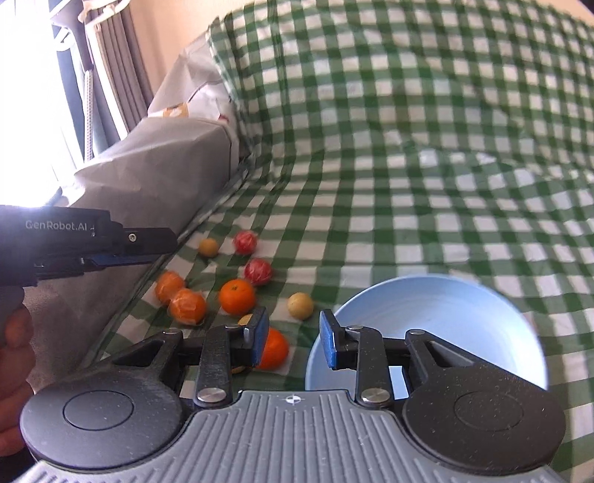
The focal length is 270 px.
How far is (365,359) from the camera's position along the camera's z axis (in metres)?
0.075

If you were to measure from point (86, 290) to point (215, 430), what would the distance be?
12.02 inches

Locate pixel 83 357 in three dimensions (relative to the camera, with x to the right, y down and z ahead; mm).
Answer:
(-239, 124, 233)

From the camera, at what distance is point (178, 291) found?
30.6 cm

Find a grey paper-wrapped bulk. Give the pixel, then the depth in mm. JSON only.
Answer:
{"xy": [155, 163], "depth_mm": 353}

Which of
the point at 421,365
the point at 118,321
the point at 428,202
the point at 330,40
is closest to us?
the point at 421,365

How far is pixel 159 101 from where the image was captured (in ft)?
1.974

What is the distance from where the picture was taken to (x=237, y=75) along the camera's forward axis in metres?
0.531

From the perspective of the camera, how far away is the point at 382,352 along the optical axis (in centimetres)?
7.9

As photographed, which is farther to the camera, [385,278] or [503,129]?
[503,129]

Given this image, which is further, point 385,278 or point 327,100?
point 327,100

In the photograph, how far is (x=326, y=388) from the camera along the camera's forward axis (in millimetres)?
192

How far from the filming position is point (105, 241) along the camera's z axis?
129 mm

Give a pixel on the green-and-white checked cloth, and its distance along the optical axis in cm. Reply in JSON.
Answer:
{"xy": [408, 148], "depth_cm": 47.4}

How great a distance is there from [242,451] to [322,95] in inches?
23.89

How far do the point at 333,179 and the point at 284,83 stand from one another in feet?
0.826

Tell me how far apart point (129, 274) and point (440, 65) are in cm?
65.9

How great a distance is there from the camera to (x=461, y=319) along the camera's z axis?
0.224 meters

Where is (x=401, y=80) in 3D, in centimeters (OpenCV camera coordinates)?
(22.1, -34.1, 46.1)
